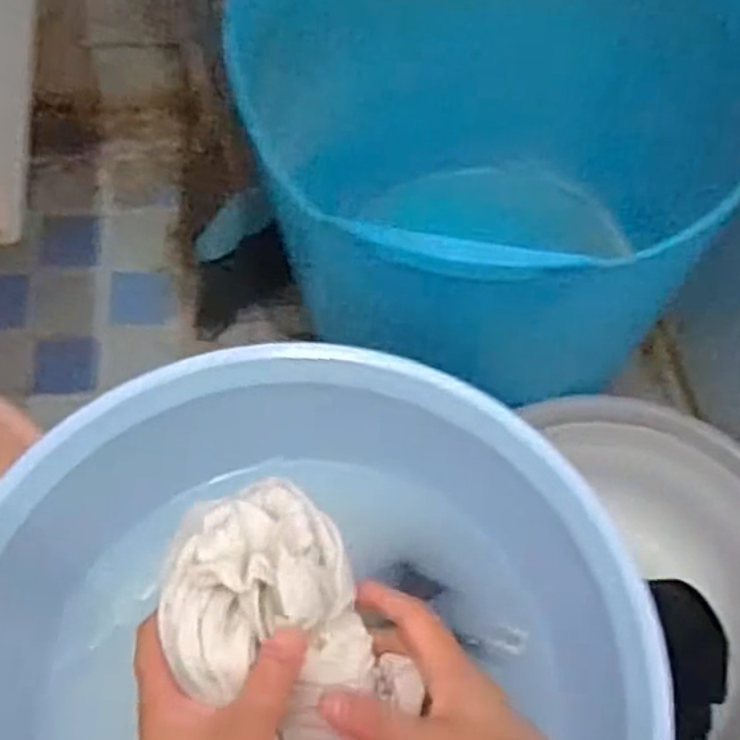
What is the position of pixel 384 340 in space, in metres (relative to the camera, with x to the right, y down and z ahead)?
(0.014, -0.023, 0.814)

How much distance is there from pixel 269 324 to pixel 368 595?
555 mm

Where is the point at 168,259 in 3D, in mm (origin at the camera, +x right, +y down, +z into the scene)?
(-229, -121, 1040)

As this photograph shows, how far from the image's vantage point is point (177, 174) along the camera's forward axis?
41.36 inches

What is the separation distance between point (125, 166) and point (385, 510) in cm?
60.1

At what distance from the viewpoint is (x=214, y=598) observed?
0.382 m

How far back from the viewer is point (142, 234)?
103.1cm

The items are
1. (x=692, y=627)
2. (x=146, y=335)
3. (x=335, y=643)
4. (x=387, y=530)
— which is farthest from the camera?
(x=146, y=335)

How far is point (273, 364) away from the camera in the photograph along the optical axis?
0.570m

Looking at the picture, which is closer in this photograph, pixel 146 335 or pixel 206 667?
pixel 206 667

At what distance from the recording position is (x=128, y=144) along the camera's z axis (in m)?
1.082

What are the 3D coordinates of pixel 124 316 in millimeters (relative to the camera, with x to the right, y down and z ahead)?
(-255, -51, 948)

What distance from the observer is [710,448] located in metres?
0.813

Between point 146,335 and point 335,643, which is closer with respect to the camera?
point 335,643

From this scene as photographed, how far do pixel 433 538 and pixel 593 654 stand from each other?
13.5 cm

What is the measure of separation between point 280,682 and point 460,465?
0.956 ft

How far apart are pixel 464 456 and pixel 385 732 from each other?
0.933 feet

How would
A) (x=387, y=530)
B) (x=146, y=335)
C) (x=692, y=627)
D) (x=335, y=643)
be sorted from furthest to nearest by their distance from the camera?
(x=146, y=335) > (x=692, y=627) > (x=387, y=530) > (x=335, y=643)

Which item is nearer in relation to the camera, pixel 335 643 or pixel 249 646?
pixel 249 646

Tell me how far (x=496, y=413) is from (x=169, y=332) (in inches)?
18.76

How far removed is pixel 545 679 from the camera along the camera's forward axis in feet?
1.917

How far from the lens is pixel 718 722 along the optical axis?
2.472 feet

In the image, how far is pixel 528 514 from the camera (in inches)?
24.00
